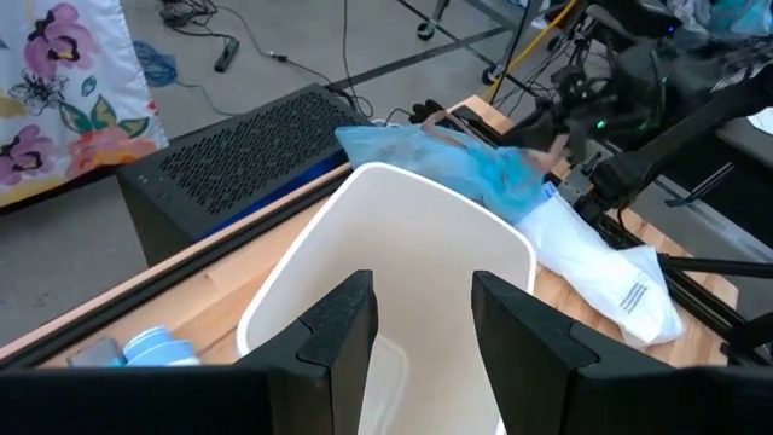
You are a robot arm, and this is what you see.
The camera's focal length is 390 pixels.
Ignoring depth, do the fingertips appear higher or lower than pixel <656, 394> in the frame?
Higher
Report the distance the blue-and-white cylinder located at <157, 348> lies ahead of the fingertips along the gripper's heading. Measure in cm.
26 cm
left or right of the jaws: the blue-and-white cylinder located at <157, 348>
Left
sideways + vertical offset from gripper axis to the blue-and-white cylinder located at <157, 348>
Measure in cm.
27 cm to the left, then 23 cm down
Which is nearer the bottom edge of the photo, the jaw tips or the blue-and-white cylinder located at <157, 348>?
The blue-and-white cylinder located at <157, 348>
